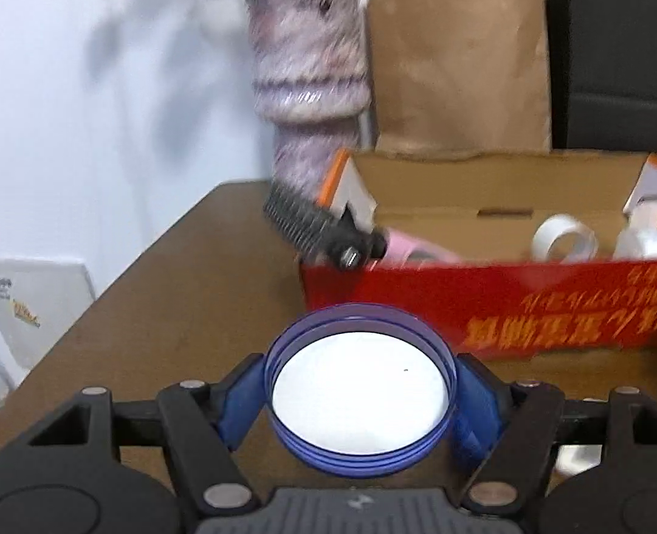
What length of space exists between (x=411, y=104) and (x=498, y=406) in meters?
0.44

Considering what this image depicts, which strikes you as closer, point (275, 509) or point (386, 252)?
point (275, 509)

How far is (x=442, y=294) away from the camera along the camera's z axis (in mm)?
226

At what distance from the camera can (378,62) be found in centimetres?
48.2

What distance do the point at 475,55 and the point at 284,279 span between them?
1.032 ft

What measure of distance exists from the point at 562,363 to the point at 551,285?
2.24 inches

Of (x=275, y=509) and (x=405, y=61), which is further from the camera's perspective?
(x=405, y=61)

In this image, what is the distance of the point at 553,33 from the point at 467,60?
0.360 ft

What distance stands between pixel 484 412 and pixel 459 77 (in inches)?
16.88

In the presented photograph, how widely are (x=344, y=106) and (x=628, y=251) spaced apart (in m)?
0.31

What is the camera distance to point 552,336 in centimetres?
23.5

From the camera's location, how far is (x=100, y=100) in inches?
24.16

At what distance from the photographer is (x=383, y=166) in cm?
42.4

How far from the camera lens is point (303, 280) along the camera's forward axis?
23.5cm

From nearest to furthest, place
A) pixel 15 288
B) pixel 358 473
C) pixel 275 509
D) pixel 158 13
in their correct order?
pixel 275 509 < pixel 358 473 < pixel 158 13 < pixel 15 288

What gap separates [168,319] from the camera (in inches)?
12.65

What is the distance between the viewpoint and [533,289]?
21.8cm

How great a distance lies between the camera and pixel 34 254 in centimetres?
79.8

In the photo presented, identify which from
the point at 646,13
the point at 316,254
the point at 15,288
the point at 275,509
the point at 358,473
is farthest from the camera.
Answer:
the point at 15,288

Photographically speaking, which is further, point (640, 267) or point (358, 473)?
point (640, 267)

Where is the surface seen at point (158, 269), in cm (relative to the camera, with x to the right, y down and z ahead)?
(-15.4, 0.3, 39.1)

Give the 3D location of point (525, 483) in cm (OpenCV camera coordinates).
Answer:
(3.0, 3.5, 6.1)

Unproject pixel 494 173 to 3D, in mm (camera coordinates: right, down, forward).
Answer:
(160, -91, 412)
